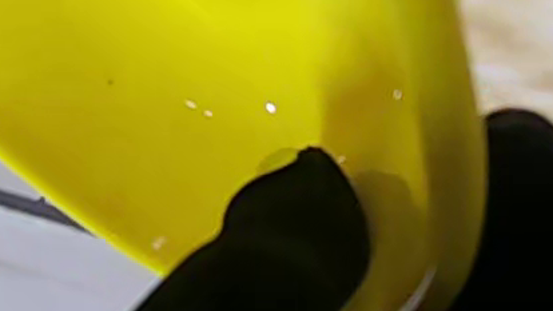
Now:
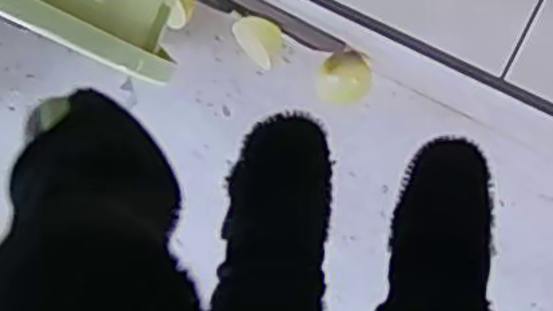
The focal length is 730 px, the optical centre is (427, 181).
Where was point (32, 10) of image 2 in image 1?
out of view
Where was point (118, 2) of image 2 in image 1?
out of view
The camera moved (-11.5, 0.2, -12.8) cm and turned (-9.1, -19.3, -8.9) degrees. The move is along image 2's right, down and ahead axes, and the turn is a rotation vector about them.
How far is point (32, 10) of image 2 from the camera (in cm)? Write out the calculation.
Match in image 1: out of view, so can't triangulate
Estimated depth ≈ 31.0 cm
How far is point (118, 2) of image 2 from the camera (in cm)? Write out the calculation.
Match in image 1: out of view, so can't triangulate
Estimated depth ≈ 34.0 cm
